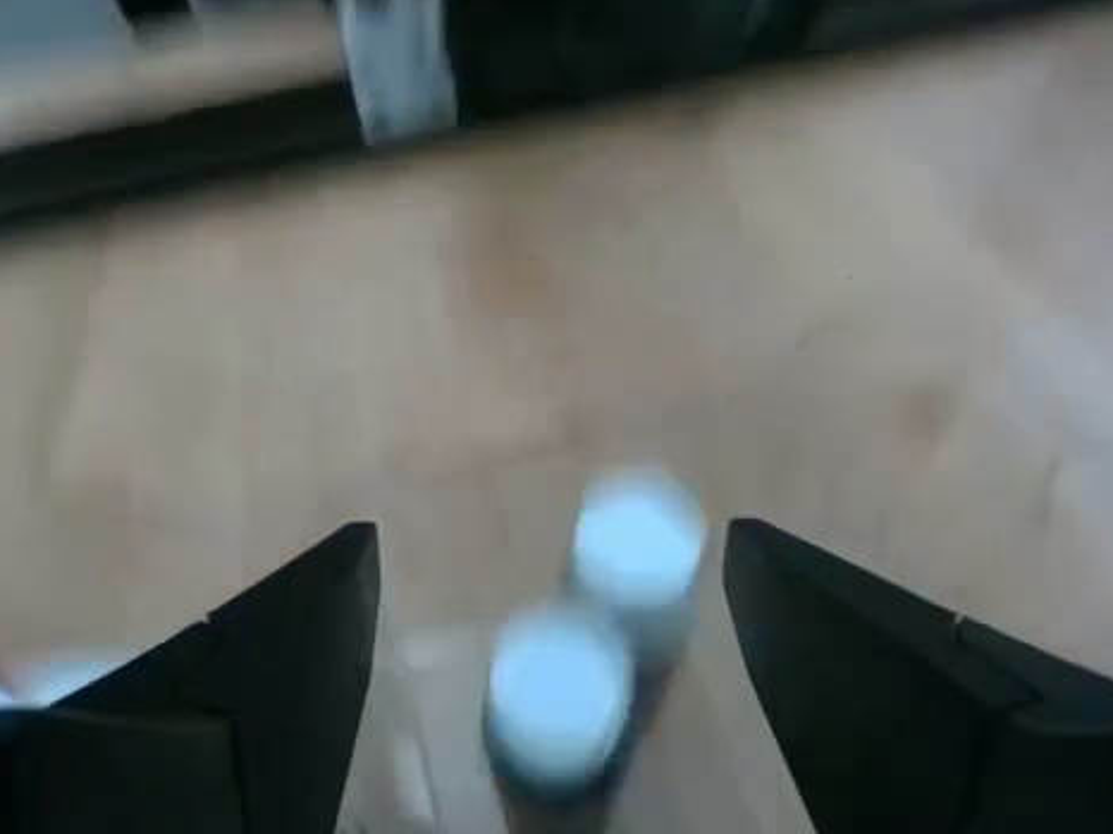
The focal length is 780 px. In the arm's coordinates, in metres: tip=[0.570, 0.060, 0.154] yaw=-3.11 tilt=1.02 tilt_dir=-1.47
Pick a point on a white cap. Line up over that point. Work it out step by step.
White cap: pixel (562, 667)
Spot straight below the gripper: (560, 680)
Error right in the picture ≈ 0.001 m
Error up in the picture ≈ 0.002 m
Picture right, in the arm's axes = (cos(yaw), sin(yaw)) = (cos(-3.11), sin(-3.11)) = (-1.000, -0.032)
Picture up, in the arm's axes = (-sin(yaw), cos(yaw)) = (0.032, -1.000)
Move = error right × picture right + error up × picture up = 0.001 × (-1.000, -0.032) + 0.002 × (0.032, -1.000) = (-0.001, -0.002) m
Goal = tip + move = (0.570, 0.060) + (-0.001, -0.002) = (0.569, 0.058) m
Length of the move = √((-0.001)² + (-0.002)²) = 0.002 m
Lined up already (within 0.02 m)? 0.002 < 0.02, so yes
